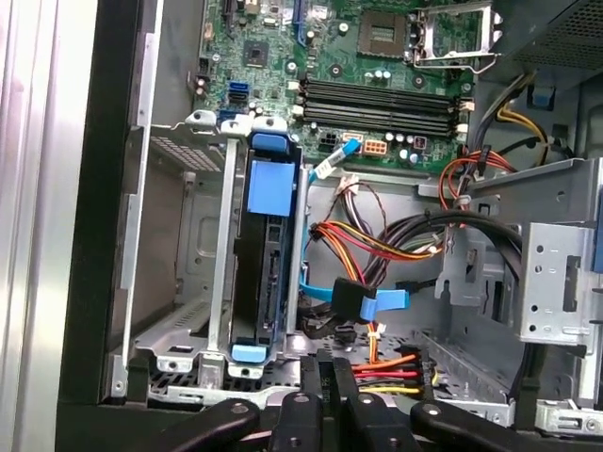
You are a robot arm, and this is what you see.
1. Check whether the green board located at 377,67 lies at a greater depth than the disk located at 269,259. Yes or no?
Yes
2. For this image, determine the depth of pixel 394,335.
Maybe 0.346 metres.
3. How far are the disk located at 269,259 and pixel 253,302 from each other?
Close to 0.024 metres.
4. Which has the larger distance to the camera, pixel 293,298 or pixel 183,413?
I think pixel 293,298.
